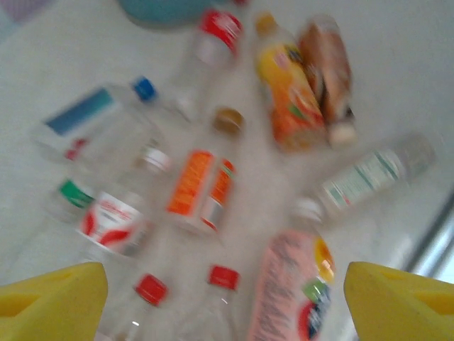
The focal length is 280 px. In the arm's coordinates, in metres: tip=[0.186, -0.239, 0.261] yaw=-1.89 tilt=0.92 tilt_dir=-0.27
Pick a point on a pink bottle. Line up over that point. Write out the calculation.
Pink bottle: pixel (287, 284)
Spot straight below the gripper: (240, 299)
Error right in the image: about 0.043 m
Error up in the image: about 0.009 m
Image right, in the arm's axes = (cos(yaw), sin(yaw)) = (cos(-1.89), sin(-1.89)) = (-0.314, -0.949)
Image up, in the arm's axes = (-sin(yaw), cos(yaw)) = (0.949, -0.314)
Move = error right * image right + error up * image up = 0.043 * (-0.314, -0.949) + 0.009 * (0.949, -0.314) = (-0.005, -0.044) m
Target = tip + move = (0.186, -0.239) + (-0.005, -0.044) = (0.181, -0.283) m
Distance to move = sqrt((-0.005)^2 + (-0.044)^2) = 0.044 m
Lined up already (within 0.02 m)? 0.044 >= 0.02, so no
